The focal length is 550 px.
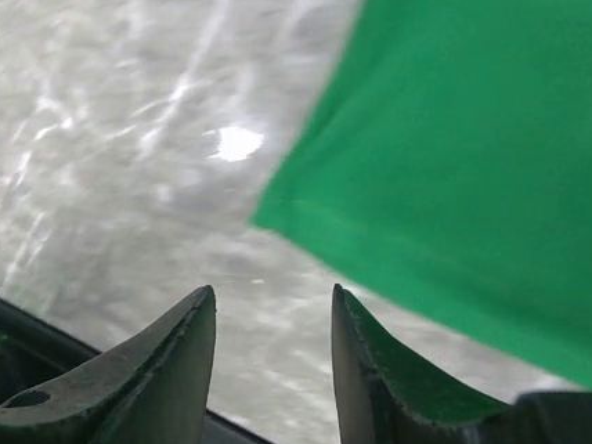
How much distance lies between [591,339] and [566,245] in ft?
0.125

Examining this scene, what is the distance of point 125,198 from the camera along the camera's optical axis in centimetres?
26.9

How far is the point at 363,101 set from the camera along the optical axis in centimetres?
21.2

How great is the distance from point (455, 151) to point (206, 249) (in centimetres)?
12.2

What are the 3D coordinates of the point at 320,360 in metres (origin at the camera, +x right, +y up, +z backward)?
(0.011, -0.064, -0.250)

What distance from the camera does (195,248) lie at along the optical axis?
0.261 meters

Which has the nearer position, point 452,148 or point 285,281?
point 452,148

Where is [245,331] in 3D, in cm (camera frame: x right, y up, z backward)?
(-2.4, -5.3, -26.1)

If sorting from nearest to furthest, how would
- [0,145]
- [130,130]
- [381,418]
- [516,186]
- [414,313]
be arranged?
1. [381,418]
2. [516,186]
3. [414,313]
4. [130,130]
5. [0,145]

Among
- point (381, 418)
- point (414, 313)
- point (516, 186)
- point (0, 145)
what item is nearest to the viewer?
point (381, 418)

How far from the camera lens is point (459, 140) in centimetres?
20.1

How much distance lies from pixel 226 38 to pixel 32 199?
0.145 metres

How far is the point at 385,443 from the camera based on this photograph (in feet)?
0.215

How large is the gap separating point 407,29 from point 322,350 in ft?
0.462

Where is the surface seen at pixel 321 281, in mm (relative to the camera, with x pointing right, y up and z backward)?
(11, -26, -240)

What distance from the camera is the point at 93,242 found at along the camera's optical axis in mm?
283

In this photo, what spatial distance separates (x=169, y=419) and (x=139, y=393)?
0.021 m

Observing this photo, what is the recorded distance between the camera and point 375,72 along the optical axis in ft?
0.681

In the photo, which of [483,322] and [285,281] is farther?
[285,281]

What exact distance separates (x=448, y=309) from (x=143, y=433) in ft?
0.536

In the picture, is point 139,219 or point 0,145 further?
point 0,145

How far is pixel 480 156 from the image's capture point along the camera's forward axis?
0.200 meters

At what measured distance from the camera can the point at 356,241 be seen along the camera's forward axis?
22.6 cm
